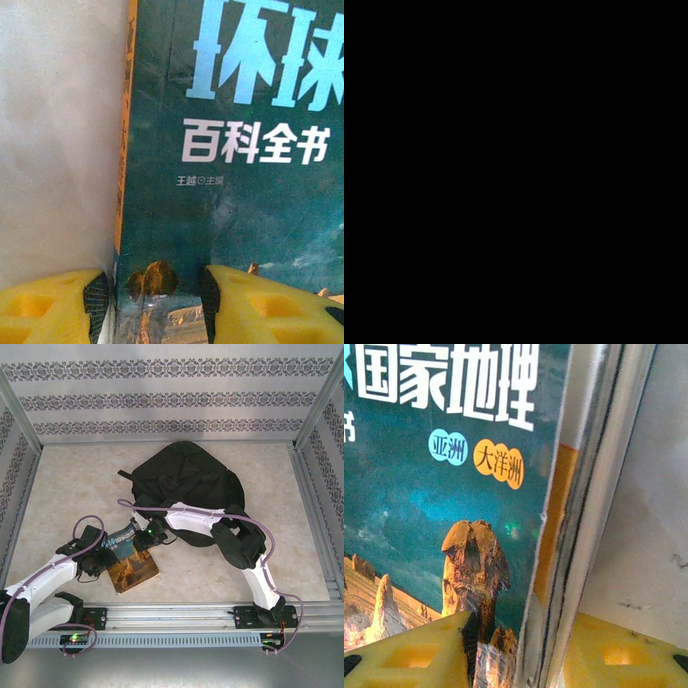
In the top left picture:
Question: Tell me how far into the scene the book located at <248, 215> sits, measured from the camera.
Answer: 8.6 centimeters

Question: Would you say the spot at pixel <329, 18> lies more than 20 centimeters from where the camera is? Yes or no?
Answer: no

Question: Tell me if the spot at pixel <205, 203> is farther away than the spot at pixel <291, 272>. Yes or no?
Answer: no

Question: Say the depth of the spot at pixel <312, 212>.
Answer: 9.4 centimeters

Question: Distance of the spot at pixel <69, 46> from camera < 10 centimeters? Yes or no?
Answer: yes

